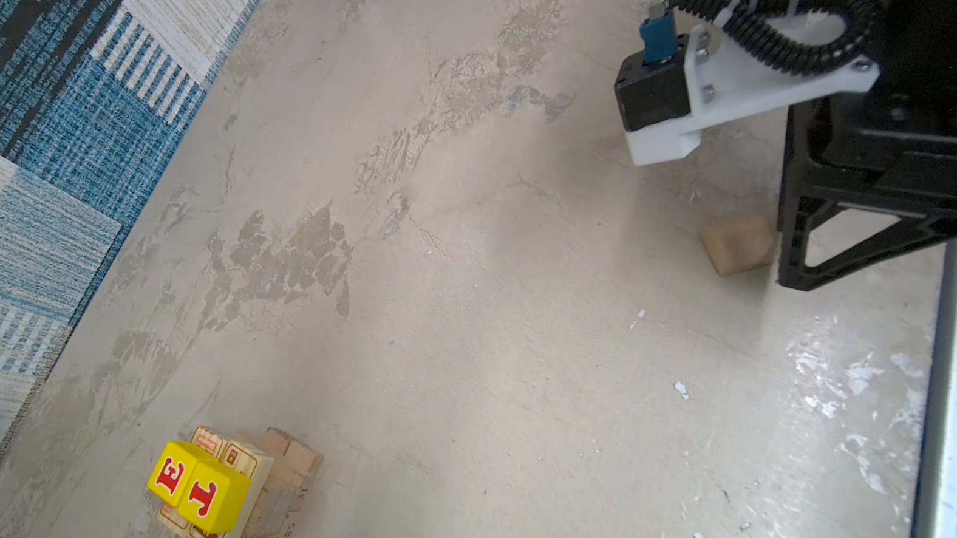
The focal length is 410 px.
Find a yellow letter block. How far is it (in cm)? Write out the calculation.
Pixel: (216, 486)
Opposite edges: (186, 483), (241, 511)
Span in pixels = sqrt((241 - 186)**2 + (511 - 483)**2) = 62 px
Actual span ~ 3.6 cm
Distance = focal length * actual span / span in pixels = 410 * 3.6 / 62 = 23.8 cm
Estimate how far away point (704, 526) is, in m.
0.23
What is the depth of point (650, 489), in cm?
24.6
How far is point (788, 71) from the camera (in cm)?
15.7
